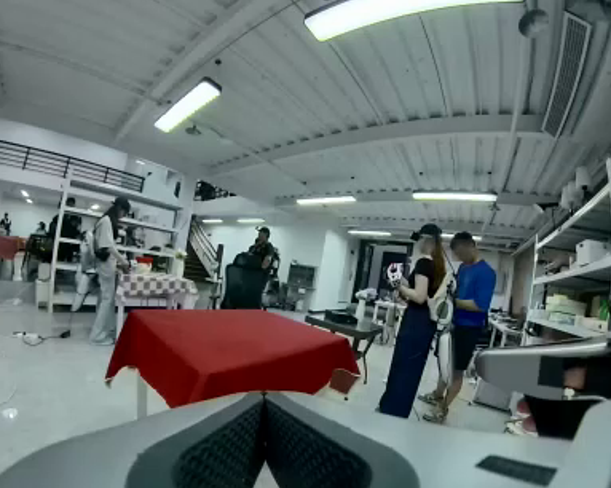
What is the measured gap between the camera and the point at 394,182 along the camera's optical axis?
163.86 inches

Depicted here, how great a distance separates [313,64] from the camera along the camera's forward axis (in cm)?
194.8

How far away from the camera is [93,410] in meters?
0.880

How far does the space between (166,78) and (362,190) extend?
12.505ft

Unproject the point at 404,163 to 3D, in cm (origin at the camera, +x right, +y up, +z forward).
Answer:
(145.5, 118.4, 345.6)

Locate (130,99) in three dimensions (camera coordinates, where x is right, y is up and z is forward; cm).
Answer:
(-205.7, 188.4, 229.7)

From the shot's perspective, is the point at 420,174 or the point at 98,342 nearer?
the point at 98,342

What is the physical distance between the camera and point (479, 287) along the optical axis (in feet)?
5.763

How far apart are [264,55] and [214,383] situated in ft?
7.987

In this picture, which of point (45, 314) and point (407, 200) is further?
point (407, 200)

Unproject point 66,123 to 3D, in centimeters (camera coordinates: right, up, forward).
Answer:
(-337.4, 195.5, 233.8)

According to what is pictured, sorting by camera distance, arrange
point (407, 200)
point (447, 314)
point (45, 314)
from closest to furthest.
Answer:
point (447, 314)
point (45, 314)
point (407, 200)

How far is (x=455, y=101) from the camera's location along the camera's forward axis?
80.79 inches

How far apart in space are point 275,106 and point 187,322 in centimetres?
259.7

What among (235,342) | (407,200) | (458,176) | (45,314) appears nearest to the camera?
(235,342)

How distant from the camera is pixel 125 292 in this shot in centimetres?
183.5

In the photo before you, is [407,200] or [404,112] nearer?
[404,112]

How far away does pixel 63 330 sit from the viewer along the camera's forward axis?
1.654 metres

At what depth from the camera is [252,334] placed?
0.848m

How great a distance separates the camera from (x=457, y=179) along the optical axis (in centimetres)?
355.7

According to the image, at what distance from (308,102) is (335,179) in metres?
2.032

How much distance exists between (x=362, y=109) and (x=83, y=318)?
13.682ft

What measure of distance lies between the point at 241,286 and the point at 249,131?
213.6 cm
